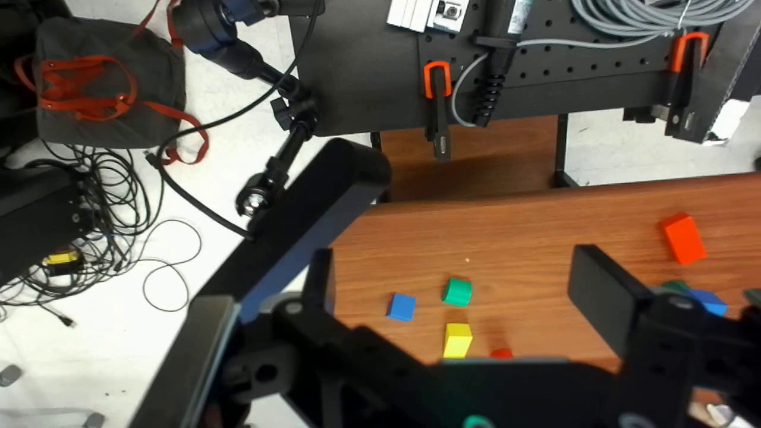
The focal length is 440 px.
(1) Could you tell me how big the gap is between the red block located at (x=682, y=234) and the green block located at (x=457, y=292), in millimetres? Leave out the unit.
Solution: 237
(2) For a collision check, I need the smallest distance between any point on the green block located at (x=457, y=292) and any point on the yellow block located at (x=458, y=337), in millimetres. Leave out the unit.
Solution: 37
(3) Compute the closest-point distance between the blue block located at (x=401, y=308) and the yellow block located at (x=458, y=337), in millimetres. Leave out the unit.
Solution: 50
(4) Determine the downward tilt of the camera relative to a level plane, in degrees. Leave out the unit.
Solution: 67
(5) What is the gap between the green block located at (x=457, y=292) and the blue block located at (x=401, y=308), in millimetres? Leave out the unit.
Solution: 38
